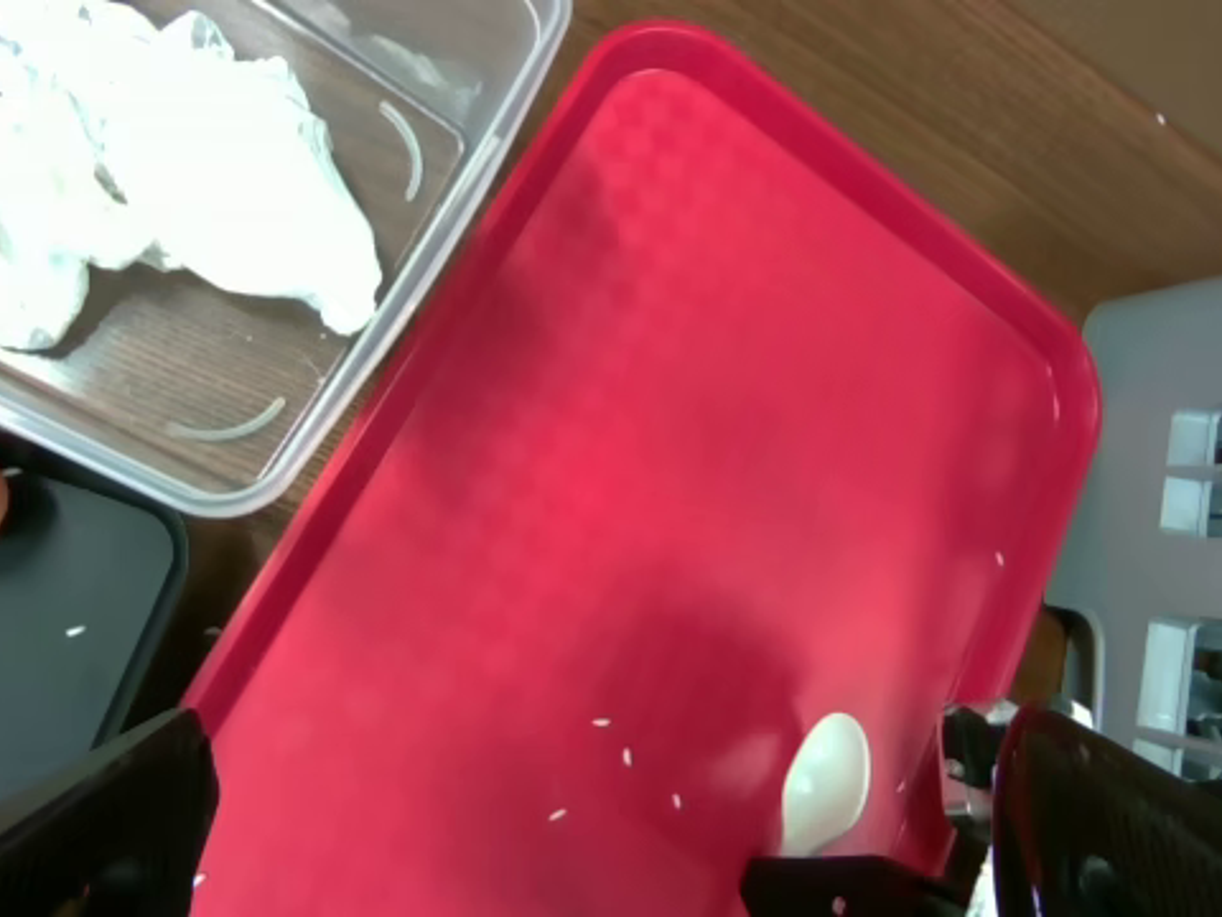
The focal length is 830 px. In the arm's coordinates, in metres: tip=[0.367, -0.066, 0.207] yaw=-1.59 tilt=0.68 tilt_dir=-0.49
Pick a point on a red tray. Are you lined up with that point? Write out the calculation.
Red tray: at (683, 518)
Where the gripper would land, going straight down: (407, 627)
Error right in the image ~ 0.108 m
Error up in the image ~ 0.043 m
Image right, in the arm's axes = (cos(yaw), sin(yaw)) = (cos(-1.59), sin(-1.59)) = (-0.019, -1.000)
Image up, in the arm's axes = (-sin(yaw), cos(yaw)) = (1.000, -0.019)
Move = error right * image right + error up * image up = 0.108 * (-0.019, -1.000) + 0.043 * (1.000, -0.019) = (0.041, -0.109) m
Goal = tip + move = (0.367, -0.066) + (0.041, -0.109) = (0.408, -0.175) m
Length of the move = sqrt(0.041**2 + (-0.109)**2) = 0.116 m
Lined up (within 0.02 m)? 0.116 >= 0.02, so no
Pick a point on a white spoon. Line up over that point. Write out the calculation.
White spoon: at (831, 773)
Where the gripper would land, going straight down: (407, 627)
Error right in the image ~ 0.176 m
Error up in the image ~ -0.062 m
Image right, in the arm's axes = (cos(yaw), sin(yaw)) = (cos(-1.59), sin(-1.59)) = (-0.019, -1.000)
Image up, in the arm's axes = (-sin(yaw), cos(yaw)) = (1.000, -0.019)
Move = error right * image right + error up * image up = 0.176 * (-0.019, -1.000) + (-0.062) * (1.000, -0.019) = (-0.065, -0.175) m
Goal = tip + move = (0.367, -0.066) + (-0.065, -0.175) = (0.302, -0.241) m
Length of the move = sqrt((-0.065)**2 + (-0.175)**2) = 0.187 m
Lined up before moving (within 0.02 m)? 0.187 >= 0.02, so no
